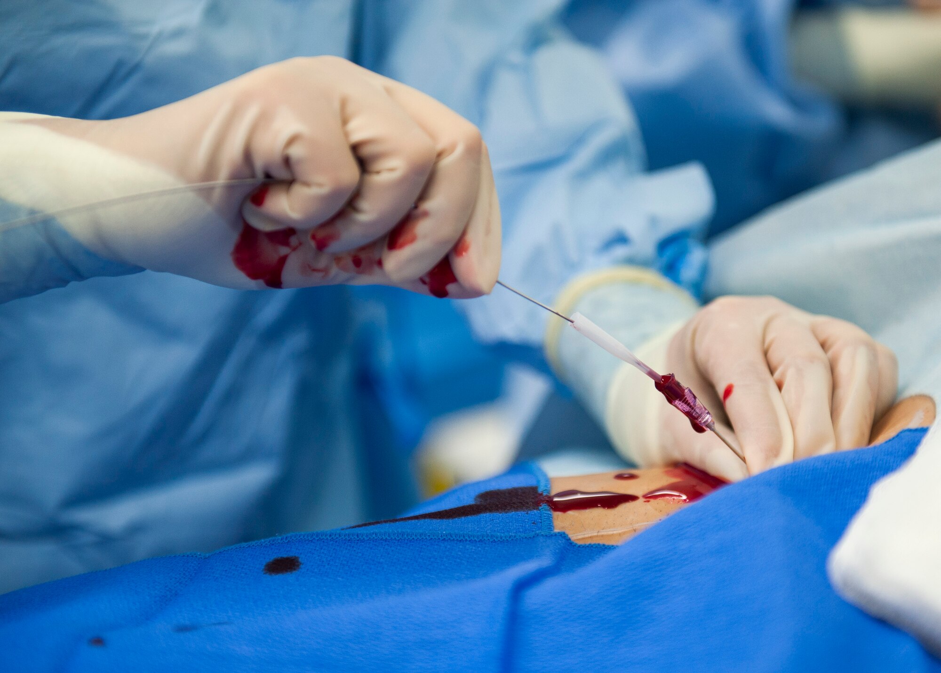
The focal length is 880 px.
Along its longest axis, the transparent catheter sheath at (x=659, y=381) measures 2.8 in.
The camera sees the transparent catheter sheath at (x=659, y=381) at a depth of 13.6 in.
